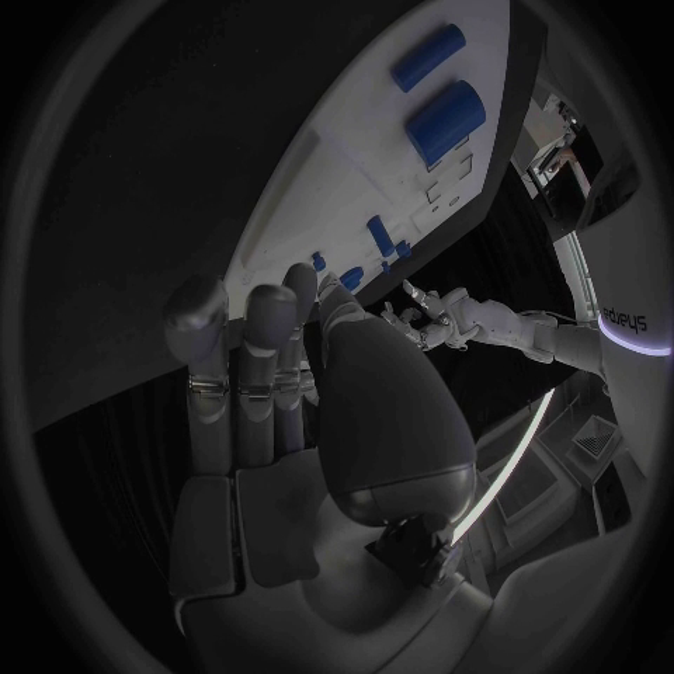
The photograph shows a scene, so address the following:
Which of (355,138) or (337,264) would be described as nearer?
(355,138)

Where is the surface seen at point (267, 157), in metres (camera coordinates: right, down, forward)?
(-0.039, -0.087, 0.093)

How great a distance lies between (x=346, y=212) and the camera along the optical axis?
153 mm

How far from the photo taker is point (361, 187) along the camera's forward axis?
133 millimetres

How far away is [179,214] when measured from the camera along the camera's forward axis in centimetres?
8.5

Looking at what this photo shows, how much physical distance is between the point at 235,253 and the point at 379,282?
47.6 cm

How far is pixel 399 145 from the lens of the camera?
122mm

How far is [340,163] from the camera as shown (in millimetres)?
103

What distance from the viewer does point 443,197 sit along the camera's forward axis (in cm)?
22.3

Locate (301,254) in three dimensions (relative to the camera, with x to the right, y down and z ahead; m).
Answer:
(-0.029, -0.062, 0.173)

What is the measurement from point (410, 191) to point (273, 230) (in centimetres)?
17.4

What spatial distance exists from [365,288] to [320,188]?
1.393ft

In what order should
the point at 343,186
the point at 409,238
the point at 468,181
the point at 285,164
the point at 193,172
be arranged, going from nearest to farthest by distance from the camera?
1. the point at 193,172
2. the point at 285,164
3. the point at 343,186
4. the point at 468,181
5. the point at 409,238

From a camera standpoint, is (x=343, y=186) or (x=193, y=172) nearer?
(x=193, y=172)

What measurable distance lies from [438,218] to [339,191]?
0.935ft

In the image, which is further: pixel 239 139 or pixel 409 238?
pixel 409 238

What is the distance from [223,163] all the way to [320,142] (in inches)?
2.17

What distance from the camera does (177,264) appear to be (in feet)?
0.374

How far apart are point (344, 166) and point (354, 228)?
7.9 cm

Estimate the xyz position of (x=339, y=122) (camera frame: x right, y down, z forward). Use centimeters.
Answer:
(0.5, -10.4, 8.7)

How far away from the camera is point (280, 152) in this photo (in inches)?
3.68

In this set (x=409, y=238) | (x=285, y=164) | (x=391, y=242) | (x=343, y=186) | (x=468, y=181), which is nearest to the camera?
(x=285, y=164)

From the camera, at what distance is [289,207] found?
0.374ft
